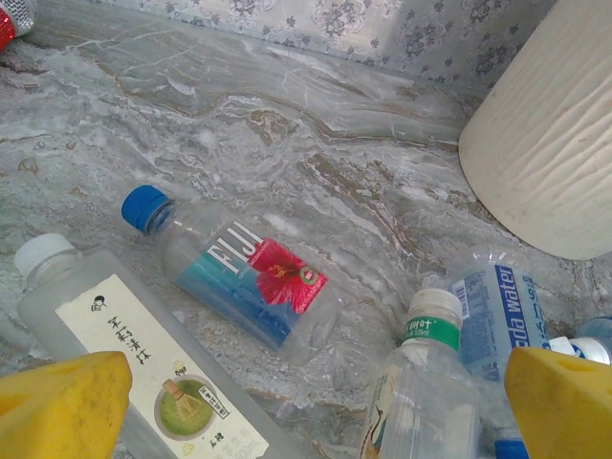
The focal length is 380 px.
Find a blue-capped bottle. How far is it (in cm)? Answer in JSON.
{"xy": [217, 255], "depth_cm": 23.4}
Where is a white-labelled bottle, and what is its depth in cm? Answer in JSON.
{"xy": [86, 306], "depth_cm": 19.3}
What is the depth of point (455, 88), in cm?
53.0
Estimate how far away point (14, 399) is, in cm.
7.0
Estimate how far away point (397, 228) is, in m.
0.36
